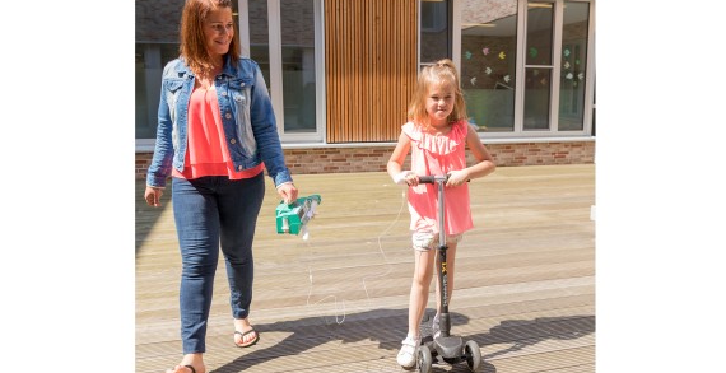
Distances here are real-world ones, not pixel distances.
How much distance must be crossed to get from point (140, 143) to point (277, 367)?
7.70 m

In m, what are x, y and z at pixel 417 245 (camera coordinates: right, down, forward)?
(0.27, 0.29, 2.74)

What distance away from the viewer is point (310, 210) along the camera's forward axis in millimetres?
2883

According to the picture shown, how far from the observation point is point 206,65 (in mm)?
2550

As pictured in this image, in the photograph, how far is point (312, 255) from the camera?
188 inches

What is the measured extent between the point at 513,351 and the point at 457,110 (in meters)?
1.32

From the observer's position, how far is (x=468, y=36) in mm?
10467

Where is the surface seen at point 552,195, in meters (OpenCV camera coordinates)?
(2.65, 0.13, 7.69)

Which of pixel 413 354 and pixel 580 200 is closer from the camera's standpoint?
pixel 413 354

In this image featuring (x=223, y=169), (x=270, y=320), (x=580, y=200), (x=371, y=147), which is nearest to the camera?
(x=223, y=169)

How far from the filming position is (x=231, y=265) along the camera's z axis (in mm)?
2986

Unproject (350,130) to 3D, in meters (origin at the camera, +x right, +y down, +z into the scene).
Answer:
(-0.21, -1.00, 9.80)

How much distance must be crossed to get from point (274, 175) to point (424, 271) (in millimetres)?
880

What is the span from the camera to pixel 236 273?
300 cm

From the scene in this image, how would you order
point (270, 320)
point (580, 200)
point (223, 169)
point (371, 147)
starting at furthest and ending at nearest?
point (371, 147) → point (580, 200) → point (270, 320) → point (223, 169)

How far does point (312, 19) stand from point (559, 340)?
7.81 meters

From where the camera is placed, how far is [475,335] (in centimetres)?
317

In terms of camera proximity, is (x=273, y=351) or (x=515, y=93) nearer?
(x=273, y=351)

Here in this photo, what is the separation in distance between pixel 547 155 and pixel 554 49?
2.16 meters

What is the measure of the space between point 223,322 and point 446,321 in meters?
1.42

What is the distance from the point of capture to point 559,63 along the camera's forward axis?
11.1m

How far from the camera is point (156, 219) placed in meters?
6.18

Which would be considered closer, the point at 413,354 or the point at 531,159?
the point at 413,354
